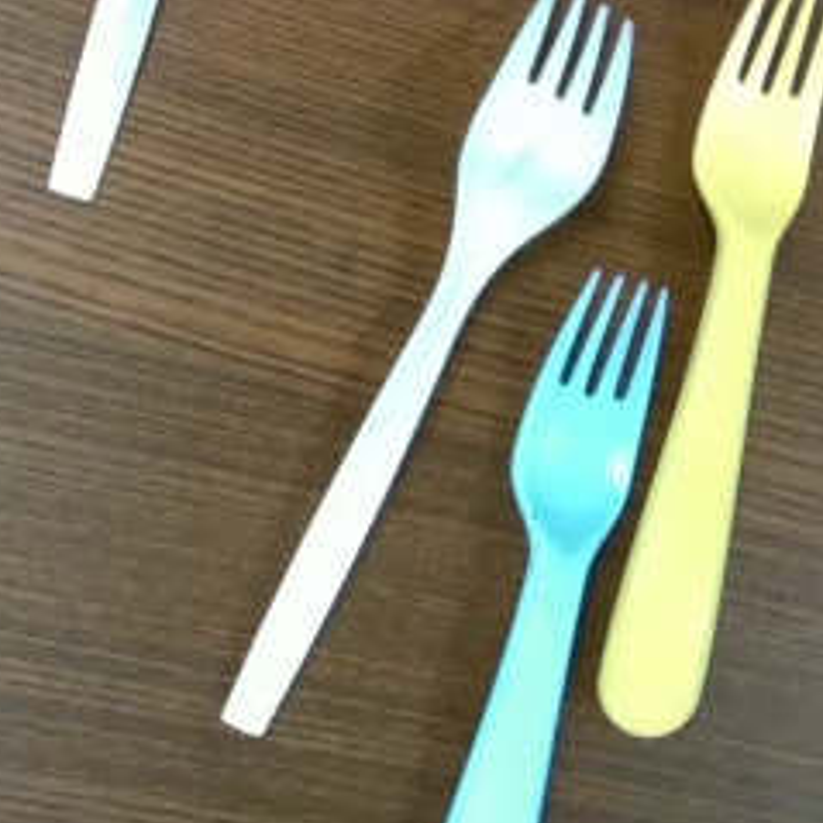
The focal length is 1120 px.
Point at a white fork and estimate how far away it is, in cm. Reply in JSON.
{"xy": [545, 129], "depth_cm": 22.0}
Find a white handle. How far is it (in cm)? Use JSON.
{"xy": [352, 501], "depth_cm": 22.6}
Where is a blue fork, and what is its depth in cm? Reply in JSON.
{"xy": [583, 428], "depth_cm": 22.8}
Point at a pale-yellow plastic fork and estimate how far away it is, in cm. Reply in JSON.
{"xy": [766, 98], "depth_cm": 23.3}
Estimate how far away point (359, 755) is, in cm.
22.6
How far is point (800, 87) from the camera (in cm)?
23.5
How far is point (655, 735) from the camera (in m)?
0.228
